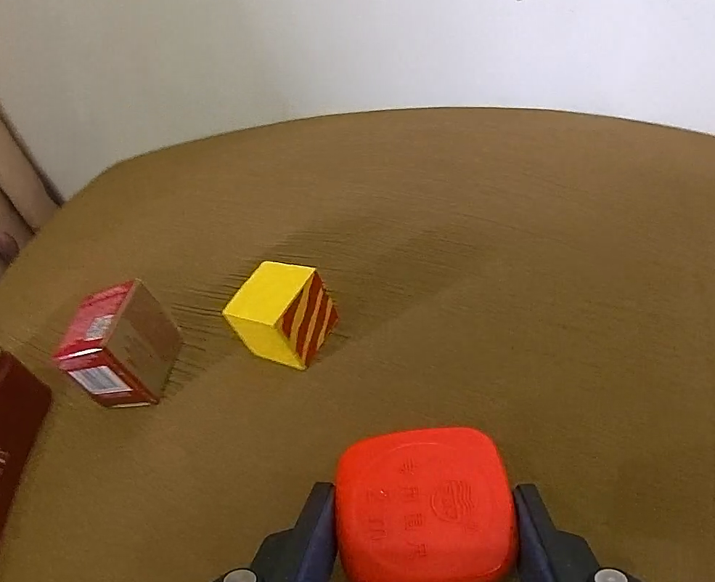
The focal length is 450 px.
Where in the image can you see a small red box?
(119, 346)

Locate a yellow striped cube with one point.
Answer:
(282, 313)

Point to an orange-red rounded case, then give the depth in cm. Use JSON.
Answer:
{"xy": [424, 524], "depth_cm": 8.5}

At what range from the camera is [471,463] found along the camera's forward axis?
0.308ft

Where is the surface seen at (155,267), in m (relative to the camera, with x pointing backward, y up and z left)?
(-0.302, 0.022, 0.146)

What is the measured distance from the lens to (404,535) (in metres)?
0.084

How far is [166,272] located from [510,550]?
0.906 feet

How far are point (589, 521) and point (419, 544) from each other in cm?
6.1

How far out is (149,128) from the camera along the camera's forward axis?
21.70 inches

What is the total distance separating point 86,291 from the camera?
0.328 meters

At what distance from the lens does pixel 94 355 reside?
0.176 m

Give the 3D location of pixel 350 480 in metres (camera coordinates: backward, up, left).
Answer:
(-0.098, -0.044, 0.002)

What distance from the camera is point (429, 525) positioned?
84 mm

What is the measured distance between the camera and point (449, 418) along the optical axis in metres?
0.146

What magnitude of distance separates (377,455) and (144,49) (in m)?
0.559

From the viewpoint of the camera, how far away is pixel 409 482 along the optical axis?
0.093 meters
